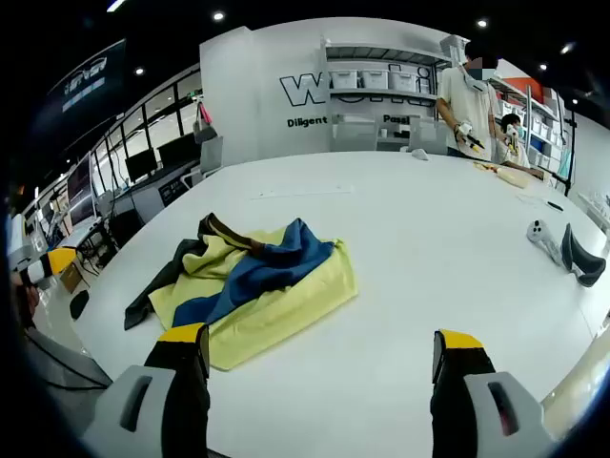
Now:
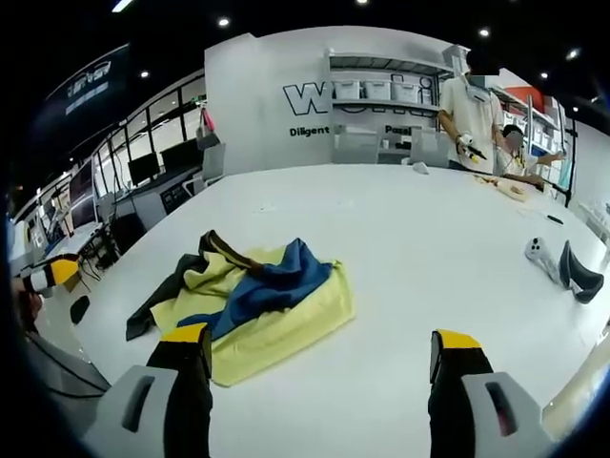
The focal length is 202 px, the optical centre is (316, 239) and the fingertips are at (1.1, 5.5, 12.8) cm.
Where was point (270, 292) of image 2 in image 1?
[270, 271]
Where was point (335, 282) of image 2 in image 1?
[336, 260]
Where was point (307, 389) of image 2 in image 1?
[310, 370]
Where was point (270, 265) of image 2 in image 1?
[271, 245]
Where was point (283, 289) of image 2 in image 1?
[284, 267]
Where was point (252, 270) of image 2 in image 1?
[252, 250]
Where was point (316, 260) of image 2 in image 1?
[317, 240]
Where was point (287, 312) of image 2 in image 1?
[288, 290]
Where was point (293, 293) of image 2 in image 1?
[294, 270]
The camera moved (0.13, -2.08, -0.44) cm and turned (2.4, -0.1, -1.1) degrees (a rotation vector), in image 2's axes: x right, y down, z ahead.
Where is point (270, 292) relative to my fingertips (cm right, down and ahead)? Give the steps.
In image 1: (270, 271)
Lens distortion: too large to triangulate
Estimated depth ≈ 25.7 cm
Right of the camera ≈ -6.2 cm
Down from the camera ≈ 7.1 cm
Offset = (right, down, depth) - fingertips = (-6.2, 7.1, 25.7) - (1.1, 5.5, 12.8) = (-7.3, 1.6, 12.9) cm
Is that point where the fingertips would close? no
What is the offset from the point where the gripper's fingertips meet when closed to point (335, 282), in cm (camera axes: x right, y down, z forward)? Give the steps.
In image 1: (336, 260)
Lens distortion: too large to triangulate
Estimated depth ≈ 29.6 cm
Right of the camera ≈ 2.7 cm
Down from the camera ≈ 6.5 cm
Offset = (right, down, depth) - fingertips = (2.7, 6.5, 29.6) - (1.1, 5.5, 12.8) = (1.6, 1.0, 16.8) cm
Is that point where the fingertips would close? no
